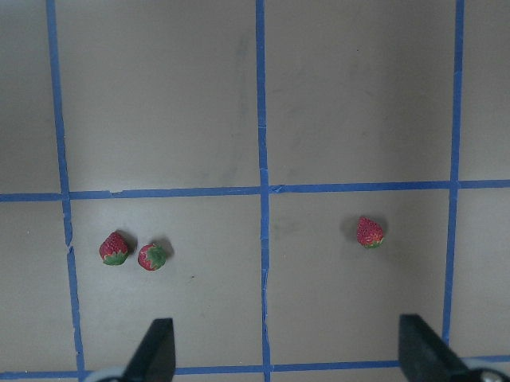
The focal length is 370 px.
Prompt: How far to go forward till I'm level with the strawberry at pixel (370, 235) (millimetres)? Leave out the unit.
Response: 278

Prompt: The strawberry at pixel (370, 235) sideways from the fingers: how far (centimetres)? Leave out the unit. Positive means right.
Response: 12.1

